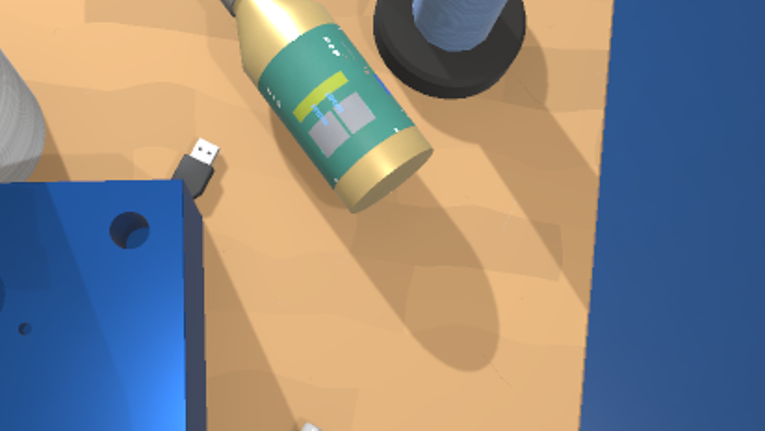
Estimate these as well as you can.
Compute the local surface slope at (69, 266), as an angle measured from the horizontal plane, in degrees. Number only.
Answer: 0
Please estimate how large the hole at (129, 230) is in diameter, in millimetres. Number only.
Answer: 17
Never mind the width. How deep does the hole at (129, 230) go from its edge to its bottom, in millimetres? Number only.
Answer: 31
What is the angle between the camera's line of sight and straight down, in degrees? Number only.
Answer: 16
